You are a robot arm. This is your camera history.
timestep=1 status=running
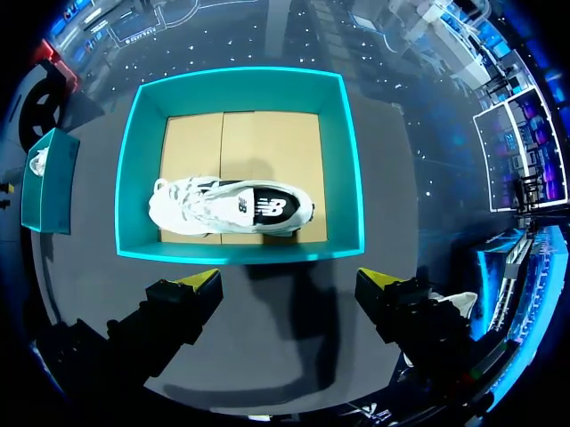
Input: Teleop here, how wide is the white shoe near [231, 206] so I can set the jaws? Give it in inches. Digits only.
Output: 3
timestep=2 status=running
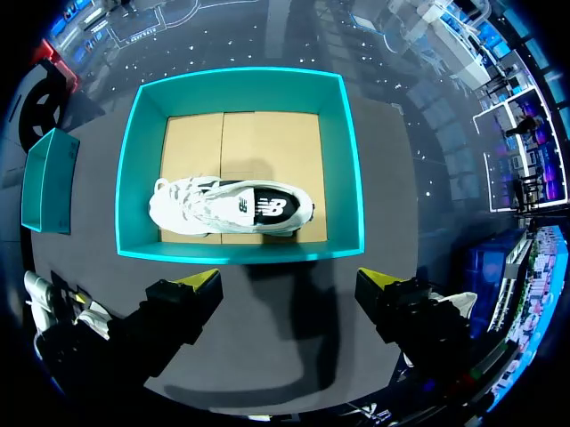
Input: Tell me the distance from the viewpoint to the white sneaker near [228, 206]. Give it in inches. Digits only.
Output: 11
